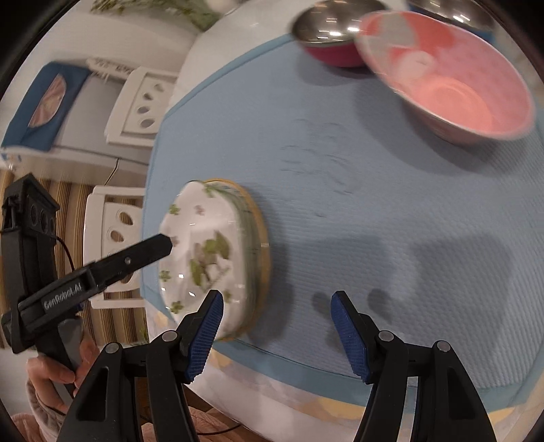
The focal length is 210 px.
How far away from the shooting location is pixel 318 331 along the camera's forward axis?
17.1 centimetres

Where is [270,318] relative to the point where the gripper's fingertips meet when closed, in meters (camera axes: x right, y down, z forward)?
(-0.004, 0.041, 0.074)

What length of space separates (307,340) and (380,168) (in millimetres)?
162

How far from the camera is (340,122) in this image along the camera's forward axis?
0.167m

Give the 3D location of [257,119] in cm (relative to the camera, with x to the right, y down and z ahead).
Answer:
(-2.0, -15.1, 22.9)

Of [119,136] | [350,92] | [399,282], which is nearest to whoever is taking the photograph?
[399,282]

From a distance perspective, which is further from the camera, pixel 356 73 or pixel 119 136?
pixel 119 136

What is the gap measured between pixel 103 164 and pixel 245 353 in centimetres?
106.8

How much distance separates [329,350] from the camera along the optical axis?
0.535 ft

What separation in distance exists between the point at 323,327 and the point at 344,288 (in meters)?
0.040

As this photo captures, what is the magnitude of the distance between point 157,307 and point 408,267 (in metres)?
0.433

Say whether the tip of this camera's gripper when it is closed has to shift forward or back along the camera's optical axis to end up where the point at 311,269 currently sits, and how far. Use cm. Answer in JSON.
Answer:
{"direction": "forward", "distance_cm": 5.1}

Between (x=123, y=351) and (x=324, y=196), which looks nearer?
(x=123, y=351)

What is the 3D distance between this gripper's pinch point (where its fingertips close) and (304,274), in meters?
0.061

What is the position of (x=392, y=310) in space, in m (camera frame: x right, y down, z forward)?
(0.091, 0.053, 0.136)

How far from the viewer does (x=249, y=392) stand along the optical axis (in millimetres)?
222

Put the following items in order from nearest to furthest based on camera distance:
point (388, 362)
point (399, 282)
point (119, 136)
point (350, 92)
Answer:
point (388, 362), point (399, 282), point (350, 92), point (119, 136)

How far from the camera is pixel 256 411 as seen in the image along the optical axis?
21.3 cm

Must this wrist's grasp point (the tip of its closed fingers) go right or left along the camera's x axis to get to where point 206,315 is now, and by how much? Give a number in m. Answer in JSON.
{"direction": "left", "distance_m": 0.033}

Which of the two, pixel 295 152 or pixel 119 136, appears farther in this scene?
pixel 119 136

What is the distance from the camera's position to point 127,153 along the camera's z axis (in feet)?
2.652

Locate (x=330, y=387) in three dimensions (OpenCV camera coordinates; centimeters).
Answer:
(5.4, 14.0, 16.0)

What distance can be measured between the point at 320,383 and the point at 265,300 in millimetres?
102

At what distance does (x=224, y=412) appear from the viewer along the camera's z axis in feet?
0.828

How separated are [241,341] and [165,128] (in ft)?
1.613

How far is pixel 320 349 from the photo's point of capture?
0.168 meters

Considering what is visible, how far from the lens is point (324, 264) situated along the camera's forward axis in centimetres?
17.3
